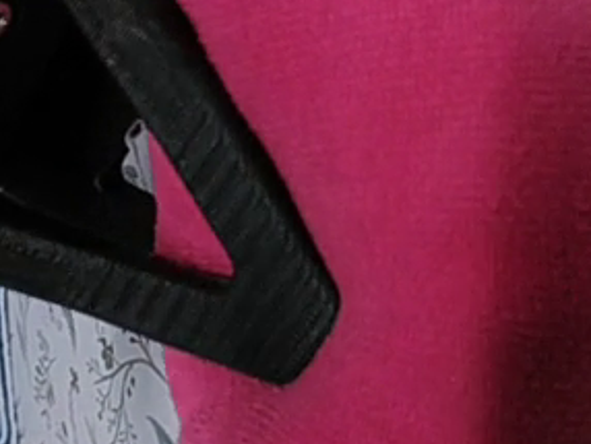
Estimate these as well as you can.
the point at (x=523, y=411) depth (from camera)	0.064 meters
measured depth of the point at (x=11, y=368)	0.408 meters
farther of the point at (x=430, y=269) and the point at (x=199, y=263)	the point at (x=199, y=263)
the point at (x=280, y=155) depth value	0.082 meters
measured distance the point at (x=333, y=335) to the point at (x=523, y=411)	0.024 meters
